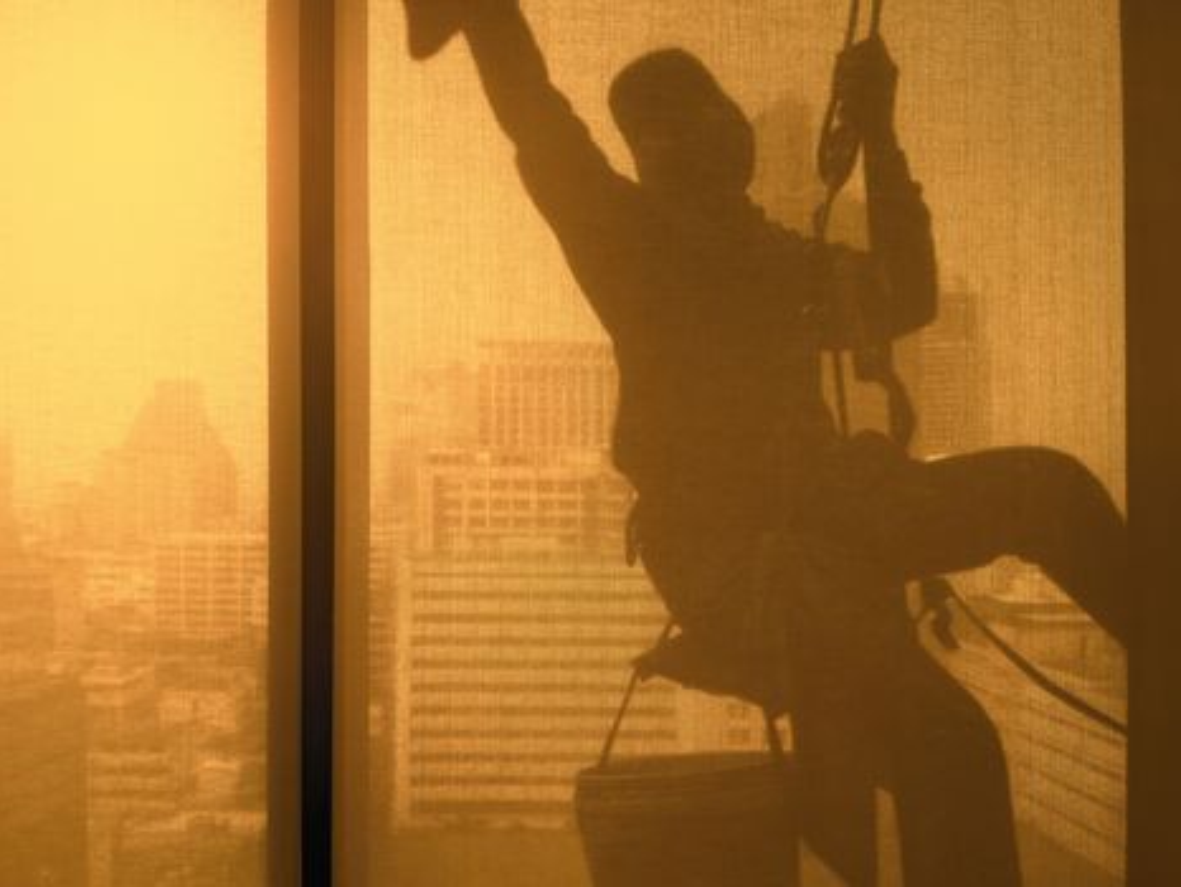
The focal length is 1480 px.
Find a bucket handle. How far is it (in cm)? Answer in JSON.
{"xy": [632, 693], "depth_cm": 212.8}
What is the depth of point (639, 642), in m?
2.127
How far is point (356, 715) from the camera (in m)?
2.112
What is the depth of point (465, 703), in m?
2.121
